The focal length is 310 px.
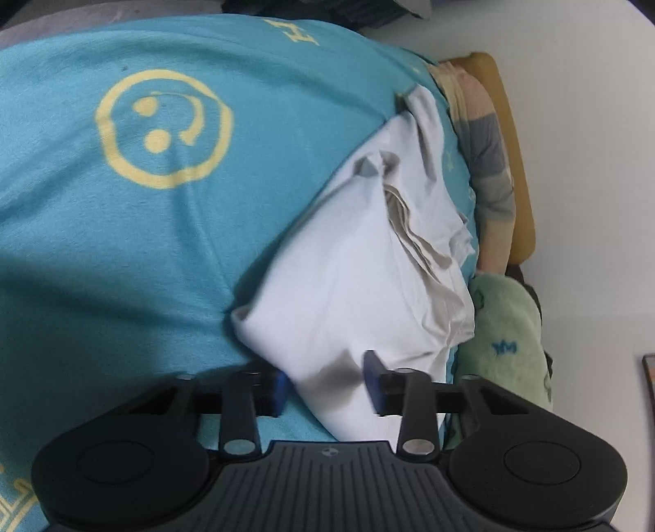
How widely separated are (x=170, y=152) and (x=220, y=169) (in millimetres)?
29

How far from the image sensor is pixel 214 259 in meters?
0.13

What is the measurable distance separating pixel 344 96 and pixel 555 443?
27.0 centimetres

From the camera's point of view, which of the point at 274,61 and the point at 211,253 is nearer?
the point at 211,253

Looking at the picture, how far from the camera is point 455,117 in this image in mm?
617

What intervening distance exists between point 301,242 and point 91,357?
0.11 m

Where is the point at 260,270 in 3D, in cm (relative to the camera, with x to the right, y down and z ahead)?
(-3.6, -0.8, 15.1)

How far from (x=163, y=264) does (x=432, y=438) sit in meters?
0.11

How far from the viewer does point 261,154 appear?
0.16 meters

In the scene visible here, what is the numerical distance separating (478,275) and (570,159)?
0.79 m

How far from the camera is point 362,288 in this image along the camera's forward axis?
18.4cm

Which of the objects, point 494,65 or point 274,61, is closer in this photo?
point 274,61

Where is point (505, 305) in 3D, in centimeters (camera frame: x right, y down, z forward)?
(35.9, 3.9, 55.3)

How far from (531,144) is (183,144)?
1.26m

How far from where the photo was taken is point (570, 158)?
0.84 meters

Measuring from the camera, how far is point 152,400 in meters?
0.08

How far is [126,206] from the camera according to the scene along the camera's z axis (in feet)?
0.32

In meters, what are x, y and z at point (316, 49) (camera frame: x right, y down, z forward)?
(-0.013, -0.216, 0.216)

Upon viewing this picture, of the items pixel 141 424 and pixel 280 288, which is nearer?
pixel 141 424

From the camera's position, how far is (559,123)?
0.80m

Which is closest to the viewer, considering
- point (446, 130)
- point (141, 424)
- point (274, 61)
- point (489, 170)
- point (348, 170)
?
point (141, 424)

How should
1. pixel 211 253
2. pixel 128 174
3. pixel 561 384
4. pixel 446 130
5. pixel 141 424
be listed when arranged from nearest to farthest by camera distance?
1. pixel 141 424
2. pixel 128 174
3. pixel 211 253
4. pixel 446 130
5. pixel 561 384

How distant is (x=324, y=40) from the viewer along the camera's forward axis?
0.23 metres
